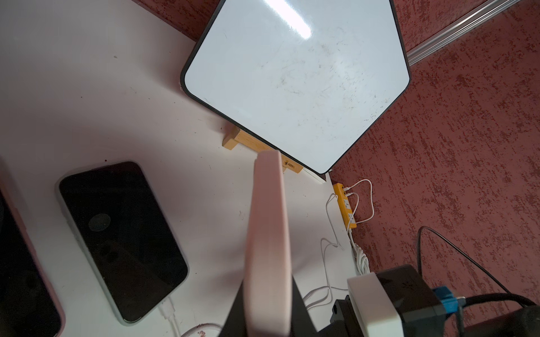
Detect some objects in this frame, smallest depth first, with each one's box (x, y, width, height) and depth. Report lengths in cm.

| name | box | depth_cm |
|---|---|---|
| black smartphone | [59, 161, 129, 164] | 19.7 |
| white cable | [159, 297, 63, 40] | 20.8 |
| wooden stand | [222, 126, 81, 47] | 32.0 |
| small whiteboard | [181, 0, 229, 174] | 32.9 |
| yellow power strip | [333, 183, 24, 46] | 68.5 |

